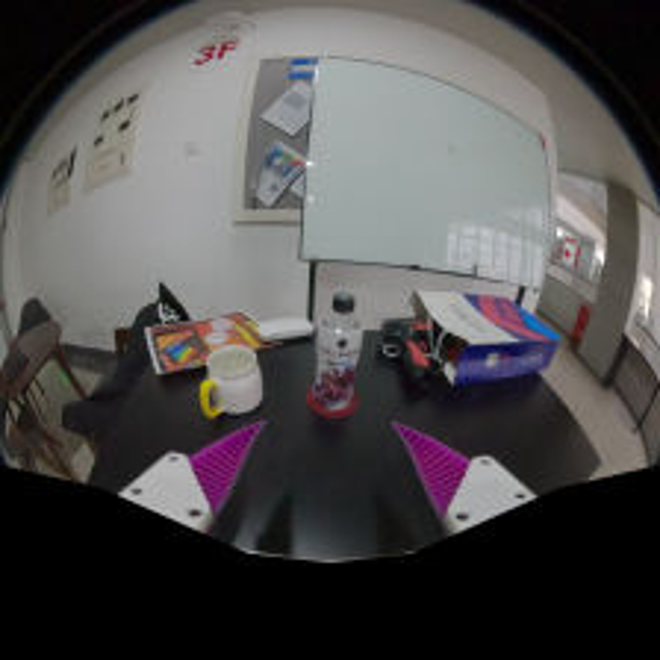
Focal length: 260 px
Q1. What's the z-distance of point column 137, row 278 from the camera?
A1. 123.4 cm

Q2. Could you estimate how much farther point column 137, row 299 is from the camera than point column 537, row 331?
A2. 75.1 cm

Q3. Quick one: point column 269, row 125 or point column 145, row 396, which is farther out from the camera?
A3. point column 269, row 125

